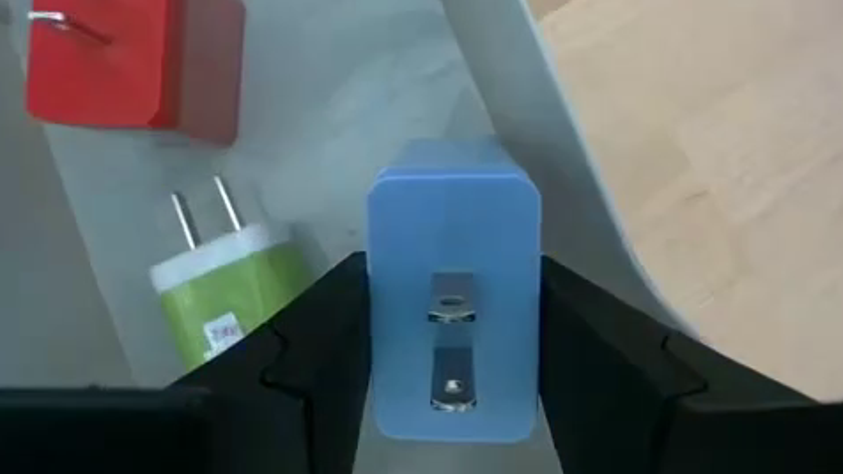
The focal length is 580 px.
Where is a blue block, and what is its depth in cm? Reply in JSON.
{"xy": [452, 237], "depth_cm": 8.8}
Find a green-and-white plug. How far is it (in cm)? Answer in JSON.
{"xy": [229, 296], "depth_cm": 13.2}
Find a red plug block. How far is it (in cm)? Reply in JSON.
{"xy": [126, 18], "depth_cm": 11.2}
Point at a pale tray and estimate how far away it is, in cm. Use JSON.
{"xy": [532, 50], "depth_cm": 11.4}
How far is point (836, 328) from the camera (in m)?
0.16
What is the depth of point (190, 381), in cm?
6.1
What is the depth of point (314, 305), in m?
0.08
